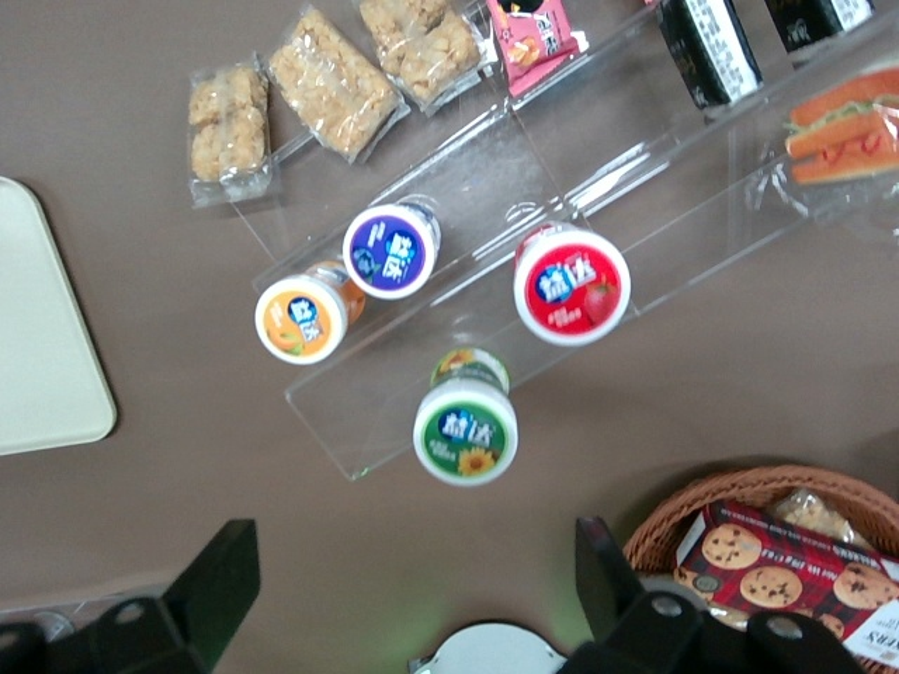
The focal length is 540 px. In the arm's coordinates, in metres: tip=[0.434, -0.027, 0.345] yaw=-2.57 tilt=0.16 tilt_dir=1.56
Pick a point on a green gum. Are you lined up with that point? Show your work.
Green gum: pixel (467, 427)
Where the gripper would land: (480, 295)
Offset right in the picture ≈ 0.004 m
Offset up in the picture ≈ -0.025 m
Picture right, in the arm's axes = (cos(yaw), sin(yaw)) = (cos(-2.57), sin(-2.57)) = (-0.841, -0.541)
Picture up, in the arm's axes = (-sin(yaw), cos(yaw)) = (0.541, -0.841)
Move = offset right × picture right + offset up × picture up = 0.004 × (-0.841, -0.541) + (-0.025) × (0.541, -0.841) = (-0.017, 0.019) m
Target = tip + move = (0.434, -0.027) + (-0.017, 0.019) = (0.417, -0.008) m
Distance to move = √((-0.017)² + 0.019²) = 0.025 m
Lined up (within 0.02 m)? 0.025 ≥ 0.02, so no
